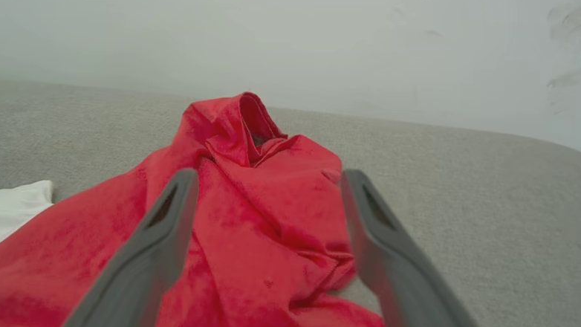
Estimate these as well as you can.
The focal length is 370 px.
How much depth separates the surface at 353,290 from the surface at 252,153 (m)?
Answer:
0.067
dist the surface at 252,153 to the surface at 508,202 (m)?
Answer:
0.238
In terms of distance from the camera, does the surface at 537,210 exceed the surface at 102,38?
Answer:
No
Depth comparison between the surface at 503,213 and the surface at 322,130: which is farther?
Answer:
surface at 322,130
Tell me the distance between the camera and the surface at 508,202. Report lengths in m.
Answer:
0.341
